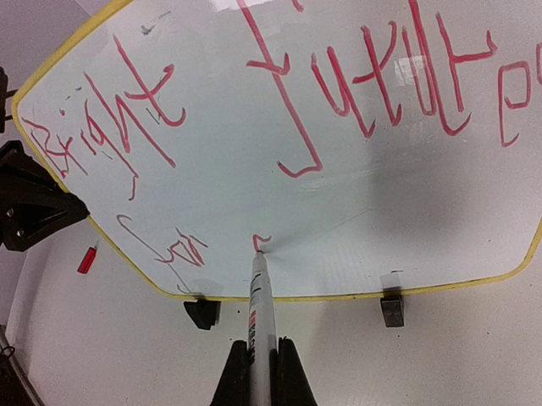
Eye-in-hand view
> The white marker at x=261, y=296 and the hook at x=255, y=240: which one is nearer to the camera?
white marker
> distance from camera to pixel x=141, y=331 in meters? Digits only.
0.276
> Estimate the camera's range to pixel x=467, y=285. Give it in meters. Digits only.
0.159
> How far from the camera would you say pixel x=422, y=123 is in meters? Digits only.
0.097
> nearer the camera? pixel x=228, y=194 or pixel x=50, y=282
pixel x=228, y=194
